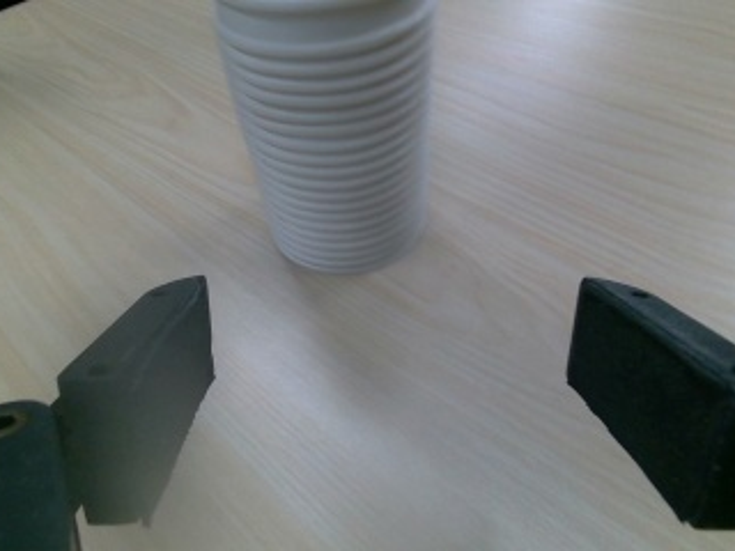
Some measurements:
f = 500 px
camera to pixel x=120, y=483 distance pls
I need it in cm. 6.7
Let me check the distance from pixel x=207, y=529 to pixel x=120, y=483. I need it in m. 0.101
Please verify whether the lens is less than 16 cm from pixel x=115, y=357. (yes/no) yes
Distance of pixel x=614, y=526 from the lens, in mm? 149
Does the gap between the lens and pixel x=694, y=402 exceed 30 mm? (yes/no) yes
